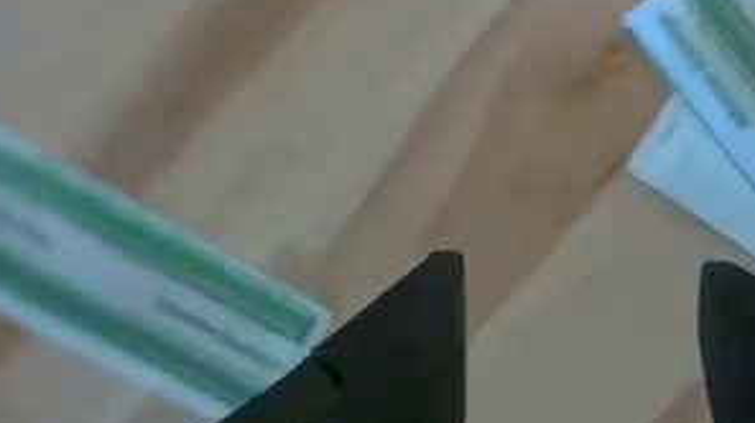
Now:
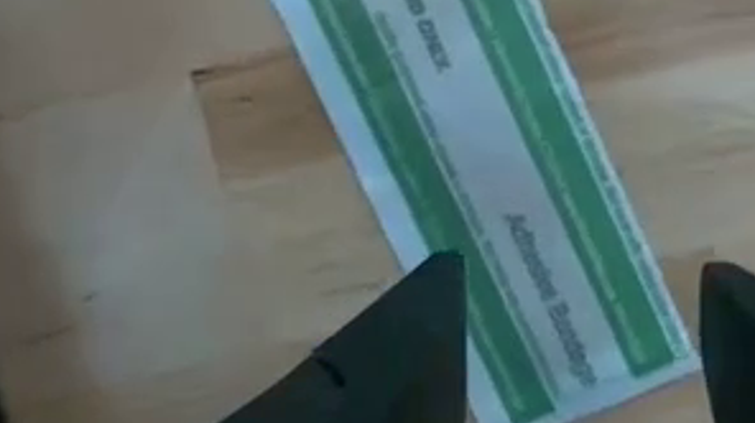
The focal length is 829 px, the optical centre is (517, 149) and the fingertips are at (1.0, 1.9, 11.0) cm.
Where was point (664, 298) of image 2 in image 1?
[281, 289]
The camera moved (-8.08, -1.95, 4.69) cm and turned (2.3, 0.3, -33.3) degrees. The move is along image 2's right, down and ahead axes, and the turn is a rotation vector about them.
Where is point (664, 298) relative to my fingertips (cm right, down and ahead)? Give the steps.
In image 1: (281, 289)
Lens distortion: small
Without the rotation = (281, 289) rotated by (-2.3, -0.3, 33.3) degrees = (228, 167)
Parallax in x = 228 - 664 = -436 px
Pixels from centre = 228 - 517 = -289 px
Depth = (focal length * move right - pixels from centre * move ahead) / parallax = (829 * (-8.08) - (-289) * 4.69) / (-436) = (-6698.32 - (-1355.41)) / (-436) = -5342.91 / (-436) = 12.3 cm
Right of the camera = (x - centre x) * depth / focal length = (664 - 517) * 12.3 / 829 = 2.2 cm
Down from the camera = (y - centre y) * depth / focal length = (298 - 149) * 12.3 / 829 = 2.2 cm
From the fingertips = (right, down, depth) - fingertips = (2.2, 2.2, 12.3) - (1.0, 1.9, 11.0) = (1.2, 0.3, 1.3) cm
Is that point where the fingertips would close? maybe
